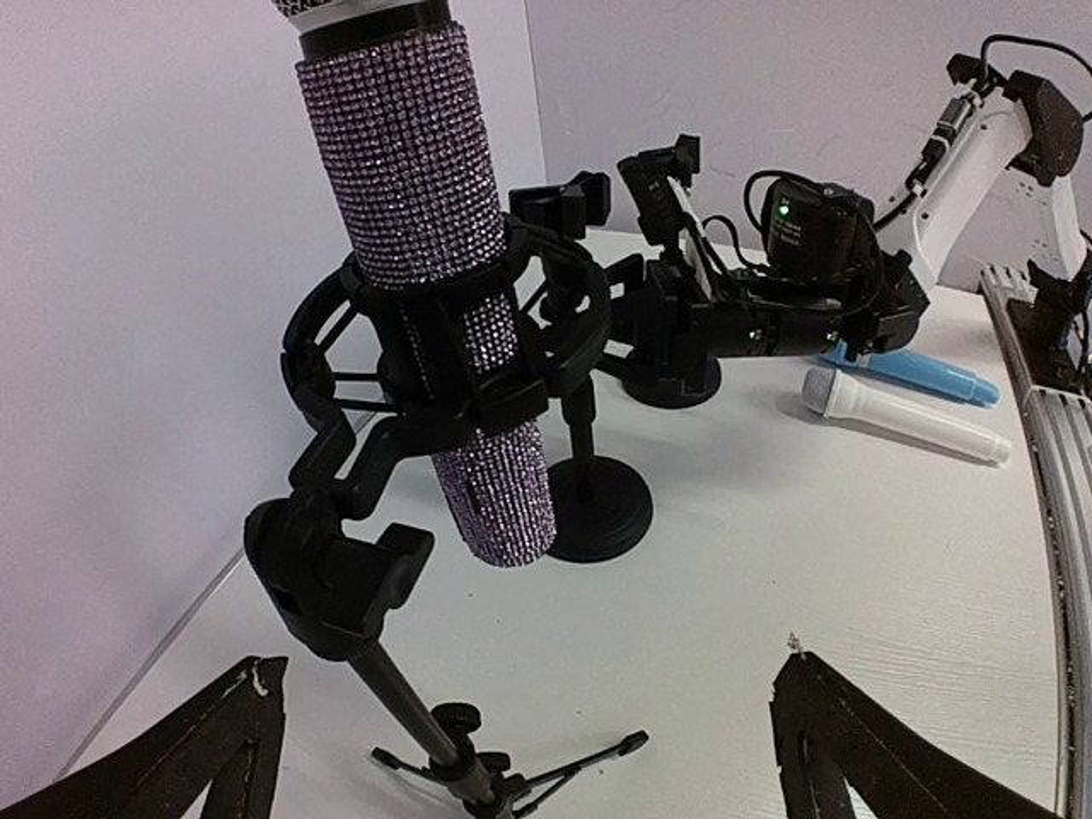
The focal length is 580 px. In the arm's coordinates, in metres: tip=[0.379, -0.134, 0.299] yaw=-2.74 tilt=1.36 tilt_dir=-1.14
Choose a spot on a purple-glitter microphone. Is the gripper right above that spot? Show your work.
Purple-glitter microphone: pixel (418, 186)
Where the gripper would land: below the image
Gap right in the image: about -0.014 m
Gap up in the image: about 0.082 m
Image right, in the arm's axes = (cos(yaw), sin(yaw)) = (cos(-2.74), sin(-2.74)) = (-0.920, -0.391)
Image up, in the arm's axes = (-sin(yaw), cos(yaw)) = (0.391, -0.920)
Move = gap right * image right + gap up * image up = -0.014 * (-0.920, -0.391) + 0.082 * (0.391, -0.920) = (0.045, -0.070) m
Goal = tip + move = (0.379, -0.134) + (0.045, -0.070) = (0.424, -0.204) m
Distance to move = sqrt(0.045^2 + (-0.070)^2) = 0.083 m
Lined up (within 0.02 m)? 0.083 >= 0.02, so no
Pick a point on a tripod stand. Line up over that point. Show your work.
Tripod stand: pixel (342, 562)
Where the gripper would land: below the image
Gap right in the image: about -0.032 m
Gap up in the image: about 0.021 m
Image right, in the arm's axes = (cos(yaw), sin(yaw)) = (cos(-2.74), sin(-2.74)) = (-0.920, -0.391)
Image up, in the arm's axes = (-sin(yaw), cos(yaw)) = (0.391, -0.920)
Move = gap right * image right + gap up * image up = -0.032 * (-0.920, -0.391) + 0.021 * (0.391, -0.920) = (0.038, -0.007) m
Goal = tip + move = (0.379, -0.134) + (0.038, -0.007) = (0.417, -0.141) m
Distance to move = sqrt(0.038^2 + (-0.007)^2) = 0.039 m
Lined up to begin with (within 0.02 m)? 0.039 >= 0.02, so no
